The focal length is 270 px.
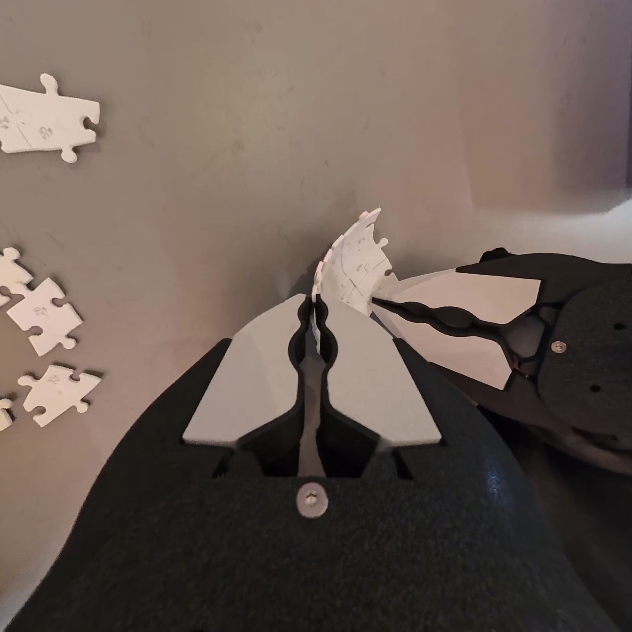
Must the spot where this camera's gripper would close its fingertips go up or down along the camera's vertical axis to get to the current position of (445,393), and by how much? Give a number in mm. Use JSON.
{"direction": "down", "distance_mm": 32}

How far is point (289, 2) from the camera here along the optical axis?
14.0 cm

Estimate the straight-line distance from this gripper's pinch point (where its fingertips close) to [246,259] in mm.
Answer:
55

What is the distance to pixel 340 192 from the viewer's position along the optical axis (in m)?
0.173

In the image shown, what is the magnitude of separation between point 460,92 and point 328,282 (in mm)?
160

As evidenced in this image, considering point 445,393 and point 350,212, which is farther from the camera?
point 350,212

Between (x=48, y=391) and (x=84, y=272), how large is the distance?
0.071 meters

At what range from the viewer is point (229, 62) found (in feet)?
0.455

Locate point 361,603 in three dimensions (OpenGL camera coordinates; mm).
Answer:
(7, -41, -38)

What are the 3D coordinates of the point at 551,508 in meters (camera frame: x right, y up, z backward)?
(0.199, -0.163, -0.225)

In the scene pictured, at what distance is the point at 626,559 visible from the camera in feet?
0.617

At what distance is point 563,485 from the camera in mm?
231

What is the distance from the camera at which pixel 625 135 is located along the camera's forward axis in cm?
23.3

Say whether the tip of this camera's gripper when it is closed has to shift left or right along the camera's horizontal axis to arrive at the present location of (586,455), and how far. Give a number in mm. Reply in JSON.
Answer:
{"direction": "right", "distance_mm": 225}

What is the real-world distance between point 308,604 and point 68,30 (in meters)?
0.217

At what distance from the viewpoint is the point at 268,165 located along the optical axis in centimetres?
15.6

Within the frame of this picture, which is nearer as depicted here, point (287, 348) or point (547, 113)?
point (287, 348)

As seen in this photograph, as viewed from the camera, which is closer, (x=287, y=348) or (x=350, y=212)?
(x=287, y=348)

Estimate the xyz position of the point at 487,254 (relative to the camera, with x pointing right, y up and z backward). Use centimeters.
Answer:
(11.1, 4.0, -17.1)

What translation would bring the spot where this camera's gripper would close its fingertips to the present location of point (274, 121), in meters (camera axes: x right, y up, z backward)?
(-0.023, 0.101, -0.008)

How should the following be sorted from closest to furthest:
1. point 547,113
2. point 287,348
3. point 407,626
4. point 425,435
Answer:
point 407,626 < point 425,435 < point 287,348 < point 547,113

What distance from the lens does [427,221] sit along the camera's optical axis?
197mm

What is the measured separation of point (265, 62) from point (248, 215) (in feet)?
0.261

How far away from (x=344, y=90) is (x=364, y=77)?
0.015m

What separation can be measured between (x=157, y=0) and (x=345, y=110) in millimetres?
102

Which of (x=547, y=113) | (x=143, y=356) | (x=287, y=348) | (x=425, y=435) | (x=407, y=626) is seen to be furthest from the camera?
(x=547, y=113)

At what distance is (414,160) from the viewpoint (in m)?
0.183
